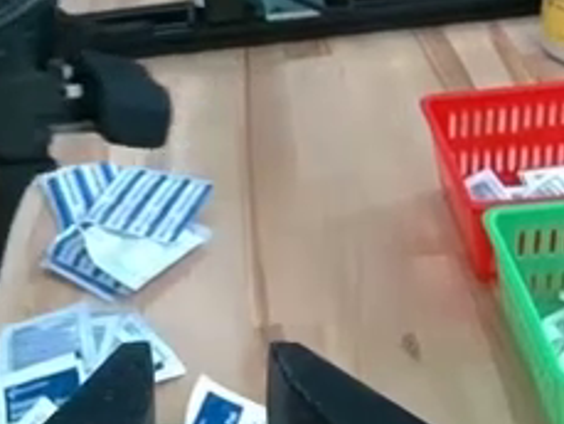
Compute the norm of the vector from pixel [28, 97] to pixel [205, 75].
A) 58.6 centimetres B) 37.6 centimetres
B
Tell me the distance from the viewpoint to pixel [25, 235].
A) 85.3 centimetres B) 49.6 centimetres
B
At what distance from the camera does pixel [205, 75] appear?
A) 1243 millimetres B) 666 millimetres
B
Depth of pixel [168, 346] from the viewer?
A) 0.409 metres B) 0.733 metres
A
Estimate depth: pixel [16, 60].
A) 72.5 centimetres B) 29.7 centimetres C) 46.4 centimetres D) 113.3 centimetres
B
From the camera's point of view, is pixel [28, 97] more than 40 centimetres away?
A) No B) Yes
A
